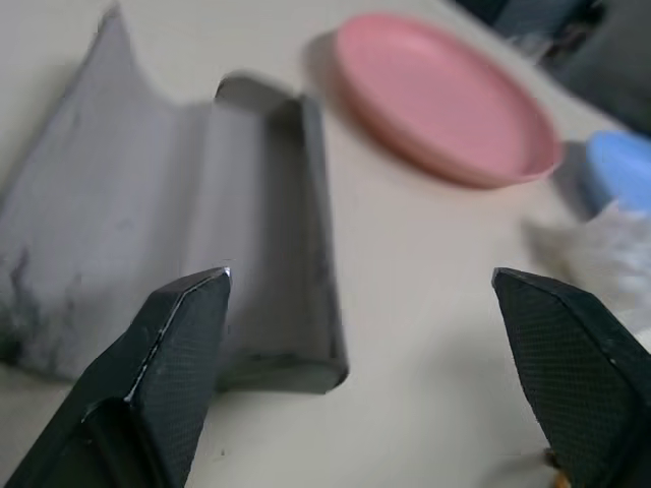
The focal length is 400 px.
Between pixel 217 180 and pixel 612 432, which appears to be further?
pixel 217 180

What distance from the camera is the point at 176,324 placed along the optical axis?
0.070 m

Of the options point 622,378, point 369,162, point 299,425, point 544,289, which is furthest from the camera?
point 369,162

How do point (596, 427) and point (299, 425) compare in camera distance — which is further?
point (299, 425)

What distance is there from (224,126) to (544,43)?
3.331 ft

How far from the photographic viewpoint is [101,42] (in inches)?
6.02

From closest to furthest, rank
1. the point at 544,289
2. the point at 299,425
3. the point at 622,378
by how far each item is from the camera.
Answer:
1. the point at 622,378
2. the point at 544,289
3. the point at 299,425

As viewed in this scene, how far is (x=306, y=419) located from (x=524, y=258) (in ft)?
0.589

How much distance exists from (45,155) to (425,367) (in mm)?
158

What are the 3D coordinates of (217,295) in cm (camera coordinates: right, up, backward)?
(-2.5, -1.1, -9.3)

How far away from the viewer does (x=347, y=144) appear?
10.06 inches

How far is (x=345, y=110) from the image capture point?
10.98 inches

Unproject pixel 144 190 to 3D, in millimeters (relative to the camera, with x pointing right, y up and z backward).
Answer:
(-75, 23, -167)

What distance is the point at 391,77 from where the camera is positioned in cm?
32.1

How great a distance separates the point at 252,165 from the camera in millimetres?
202

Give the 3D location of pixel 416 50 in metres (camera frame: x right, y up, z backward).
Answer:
(0.084, 0.183, -0.373)

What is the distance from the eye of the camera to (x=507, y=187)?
0.297 m

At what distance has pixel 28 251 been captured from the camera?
111 mm

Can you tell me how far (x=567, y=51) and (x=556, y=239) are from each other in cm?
87.3

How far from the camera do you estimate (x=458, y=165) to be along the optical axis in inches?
10.37

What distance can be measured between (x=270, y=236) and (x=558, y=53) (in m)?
1.043

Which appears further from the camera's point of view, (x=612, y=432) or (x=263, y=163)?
(x=263, y=163)

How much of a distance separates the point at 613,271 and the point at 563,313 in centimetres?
19.4
